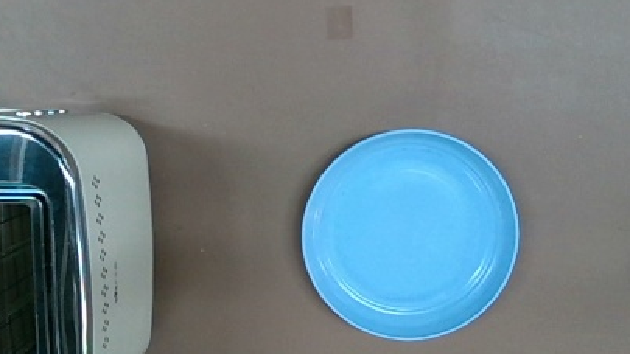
I'd like the distance from the camera to the toaster.
(A) 0.388 meters
(B) 0.682 meters
(C) 0.126 meters
(D) 0.221 meters

(A) 0.388 meters

Set the gripper width for the plate @ (409,239): how wide is it?
(A) 0.198 meters
(B) 0.397 meters

(A) 0.198 meters

Report the depth value at the plate @ (409,239).
(A) 1.927 meters
(B) 0.566 meters
(C) 1.044 meters
(D) 0.307 meters

(B) 0.566 meters

